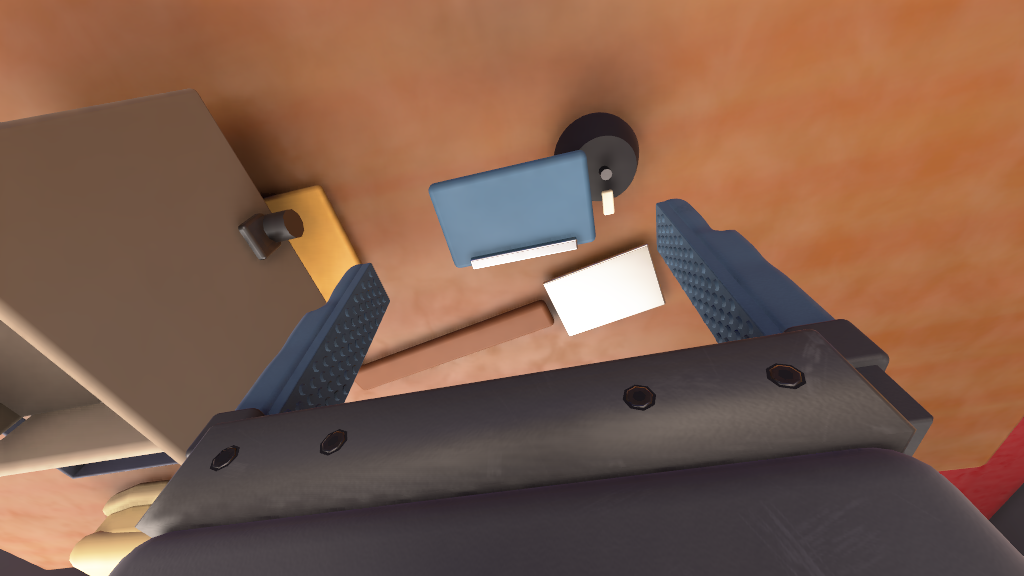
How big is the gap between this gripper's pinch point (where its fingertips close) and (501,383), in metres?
0.091

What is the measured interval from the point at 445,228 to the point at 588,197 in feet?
0.232

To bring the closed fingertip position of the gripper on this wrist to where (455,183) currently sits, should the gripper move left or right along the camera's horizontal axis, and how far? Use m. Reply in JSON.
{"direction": "left", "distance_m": 0.026}

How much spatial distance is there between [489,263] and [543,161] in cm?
5.7

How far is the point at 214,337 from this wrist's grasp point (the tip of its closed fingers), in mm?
134

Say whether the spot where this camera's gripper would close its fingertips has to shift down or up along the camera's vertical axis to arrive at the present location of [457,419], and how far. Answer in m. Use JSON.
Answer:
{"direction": "down", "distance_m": 0.034}

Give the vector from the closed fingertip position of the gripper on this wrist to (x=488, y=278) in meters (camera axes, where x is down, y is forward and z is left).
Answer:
(0.006, 0.141, 0.018)

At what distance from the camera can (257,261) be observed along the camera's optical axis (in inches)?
7.81

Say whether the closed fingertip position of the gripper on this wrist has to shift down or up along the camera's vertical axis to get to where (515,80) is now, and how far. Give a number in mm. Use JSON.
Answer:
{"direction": "up", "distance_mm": 105}

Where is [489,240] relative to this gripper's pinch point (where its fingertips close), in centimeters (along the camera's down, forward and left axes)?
(-1.1, 4.1, 1.1)

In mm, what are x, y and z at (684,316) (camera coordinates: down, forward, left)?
(23, 314, -141)

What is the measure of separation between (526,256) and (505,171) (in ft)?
0.142

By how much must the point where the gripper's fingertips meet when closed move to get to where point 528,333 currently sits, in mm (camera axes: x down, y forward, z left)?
(50, 161, -13)

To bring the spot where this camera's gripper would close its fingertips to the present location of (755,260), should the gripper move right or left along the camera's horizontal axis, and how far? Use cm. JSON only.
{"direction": "right", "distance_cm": 6.3}

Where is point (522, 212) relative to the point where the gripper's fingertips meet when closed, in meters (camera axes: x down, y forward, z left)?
(-0.023, 0.032, -0.005)

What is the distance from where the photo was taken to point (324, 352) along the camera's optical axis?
0.375 feet

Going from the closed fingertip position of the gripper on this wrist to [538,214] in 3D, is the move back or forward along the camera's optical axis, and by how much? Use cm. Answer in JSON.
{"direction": "forward", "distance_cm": 3.3}

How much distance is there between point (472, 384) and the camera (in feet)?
0.223

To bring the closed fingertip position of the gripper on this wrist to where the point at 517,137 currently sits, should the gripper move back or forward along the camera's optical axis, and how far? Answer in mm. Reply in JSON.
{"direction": "forward", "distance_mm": 84}

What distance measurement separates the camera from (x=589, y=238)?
19.2 centimetres
